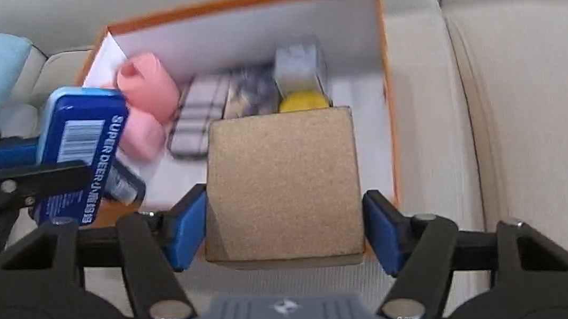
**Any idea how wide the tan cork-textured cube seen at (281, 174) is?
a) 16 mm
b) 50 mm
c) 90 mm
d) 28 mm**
b)

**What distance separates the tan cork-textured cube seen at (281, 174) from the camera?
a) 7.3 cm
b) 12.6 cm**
b)

